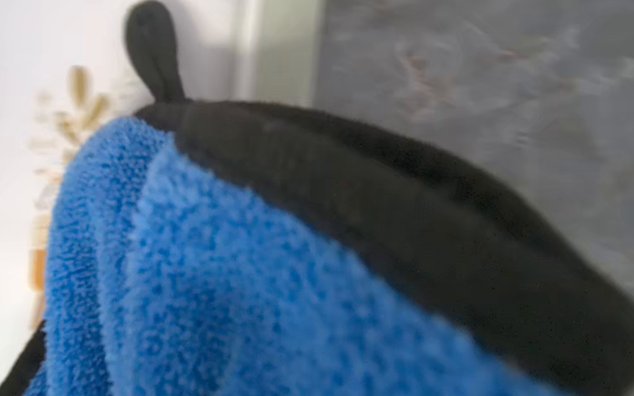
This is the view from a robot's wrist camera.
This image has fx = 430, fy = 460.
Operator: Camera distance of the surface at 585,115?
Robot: 154 millimeters.
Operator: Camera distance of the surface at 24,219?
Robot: 132 millimeters.
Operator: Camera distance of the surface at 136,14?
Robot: 133 millimeters.
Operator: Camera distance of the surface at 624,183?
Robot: 155 millimeters.
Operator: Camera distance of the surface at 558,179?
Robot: 154 millimeters.
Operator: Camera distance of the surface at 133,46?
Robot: 132 millimeters.
